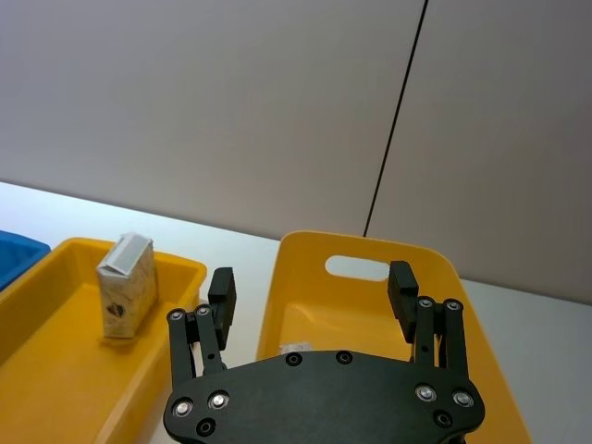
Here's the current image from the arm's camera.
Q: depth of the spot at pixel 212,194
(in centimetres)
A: Its depth is about 60.3 cm.
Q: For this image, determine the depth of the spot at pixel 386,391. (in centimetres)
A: Depth: 10.7 cm.
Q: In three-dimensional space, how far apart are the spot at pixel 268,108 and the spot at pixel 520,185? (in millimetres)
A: Roughly 359 mm in a straight line.
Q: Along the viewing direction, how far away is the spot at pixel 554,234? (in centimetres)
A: It's roughly 52.3 cm from the lens.
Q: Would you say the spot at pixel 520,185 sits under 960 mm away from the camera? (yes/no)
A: Yes
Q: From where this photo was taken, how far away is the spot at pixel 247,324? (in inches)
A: The spot at pixel 247,324 sits about 18.0 in away.
